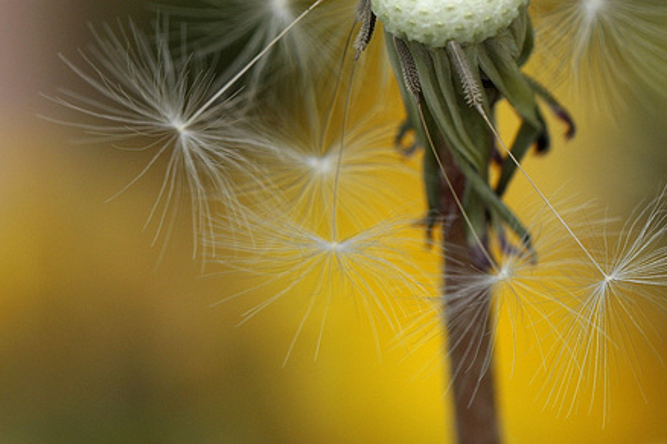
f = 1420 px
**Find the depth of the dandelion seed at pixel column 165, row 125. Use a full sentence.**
The estimated depth of the dandelion seed at pixel column 165, row 125 from the camera is 64 mm.

